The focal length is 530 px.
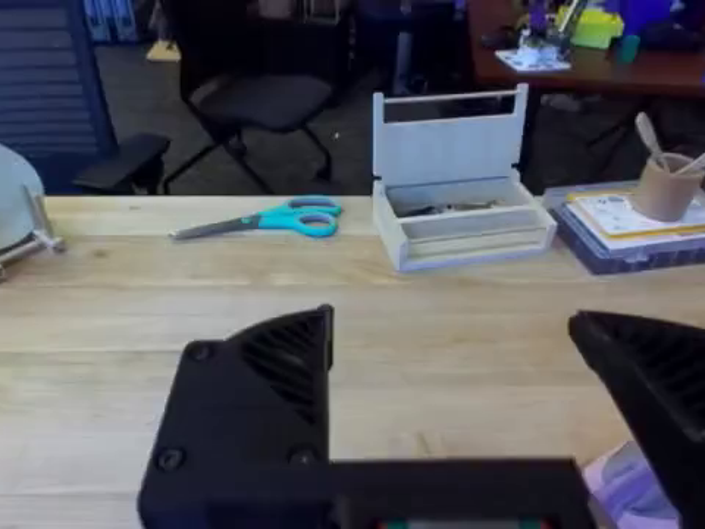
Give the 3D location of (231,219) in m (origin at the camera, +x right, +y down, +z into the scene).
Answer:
(-0.152, -0.056, 0.665)

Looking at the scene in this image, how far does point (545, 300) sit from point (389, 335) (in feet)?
0.584

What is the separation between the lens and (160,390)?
474 mm

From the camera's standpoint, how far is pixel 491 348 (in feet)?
1.717

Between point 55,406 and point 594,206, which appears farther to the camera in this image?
point 594,206

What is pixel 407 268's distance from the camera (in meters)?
0.604

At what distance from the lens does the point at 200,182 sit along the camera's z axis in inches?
91.01

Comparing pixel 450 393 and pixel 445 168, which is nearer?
pixel 450 393

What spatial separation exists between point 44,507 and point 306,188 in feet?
6.575

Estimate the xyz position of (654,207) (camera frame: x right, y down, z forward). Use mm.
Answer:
(346, -65, 626)

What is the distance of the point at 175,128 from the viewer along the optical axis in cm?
279.8

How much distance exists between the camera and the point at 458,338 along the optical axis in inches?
20.94

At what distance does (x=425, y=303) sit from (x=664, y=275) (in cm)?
28.0

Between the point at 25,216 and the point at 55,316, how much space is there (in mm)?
162

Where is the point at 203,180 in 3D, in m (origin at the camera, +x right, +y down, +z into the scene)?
(-0.654, -0.370, 2.333)

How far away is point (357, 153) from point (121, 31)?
2.501 metres

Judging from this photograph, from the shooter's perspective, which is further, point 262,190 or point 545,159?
point 545,159

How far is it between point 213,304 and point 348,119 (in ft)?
8.074

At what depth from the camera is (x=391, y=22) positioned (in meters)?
3.208

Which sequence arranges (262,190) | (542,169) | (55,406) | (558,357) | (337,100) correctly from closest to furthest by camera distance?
(55,406) → (558,357) → (262,190) → (542,169) → (337,100)

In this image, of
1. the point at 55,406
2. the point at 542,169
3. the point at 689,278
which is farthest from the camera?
the point at 542,169

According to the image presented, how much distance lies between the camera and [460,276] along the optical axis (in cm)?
60.2

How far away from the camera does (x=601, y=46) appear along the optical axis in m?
1.621
